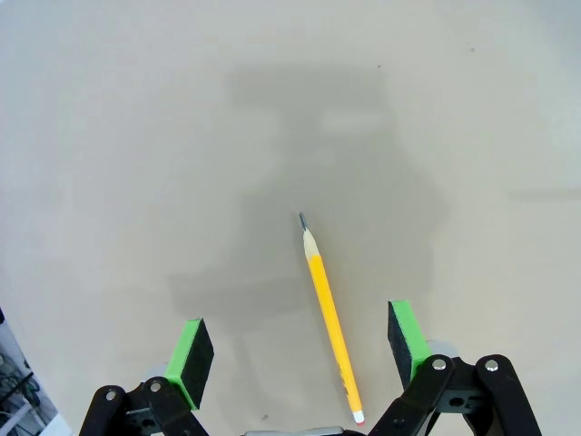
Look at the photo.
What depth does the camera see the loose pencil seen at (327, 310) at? Its depth is about 18.1 cm.
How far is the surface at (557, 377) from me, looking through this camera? Approximately 19.5 cm.
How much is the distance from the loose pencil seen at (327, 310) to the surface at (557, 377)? Estimated: 22.7 cm.
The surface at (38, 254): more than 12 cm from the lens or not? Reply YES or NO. YES.
